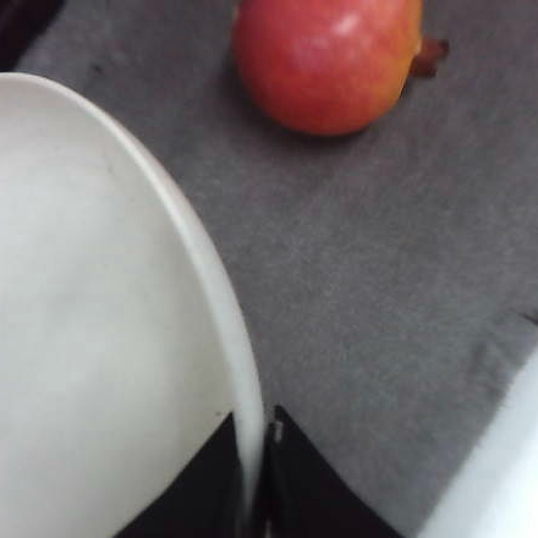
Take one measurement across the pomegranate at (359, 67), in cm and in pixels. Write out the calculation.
True span: about 8.6 cm
Edge pixels: (237, 67), (435, 67)
Span in the image = 435 - 237 = 198 px
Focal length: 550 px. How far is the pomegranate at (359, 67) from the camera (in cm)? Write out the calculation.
Depth = focal length * true span / span in the image = 550 * 8.6 / 198 = 23.9 cm
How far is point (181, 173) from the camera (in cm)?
28.0
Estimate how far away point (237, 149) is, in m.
0.278
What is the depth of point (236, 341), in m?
0.108
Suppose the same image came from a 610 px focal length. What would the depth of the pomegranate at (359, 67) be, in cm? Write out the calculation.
Depth = focal length * true span / span in the image = 610 * 8.6 / 198 = 26.5 cm
